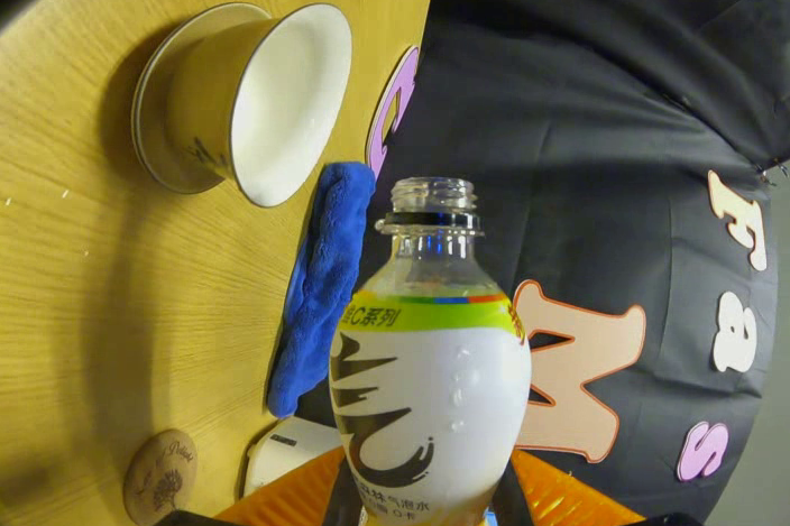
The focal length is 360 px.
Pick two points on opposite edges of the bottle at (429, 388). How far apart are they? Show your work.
Real size ~ 5.3 cm
Edge pixels: (331, 388), (529, 388)
Size in the image = 529 - 331 = 198 px
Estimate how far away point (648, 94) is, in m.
0.82
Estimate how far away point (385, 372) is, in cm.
8.3
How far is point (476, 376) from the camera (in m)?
0.08
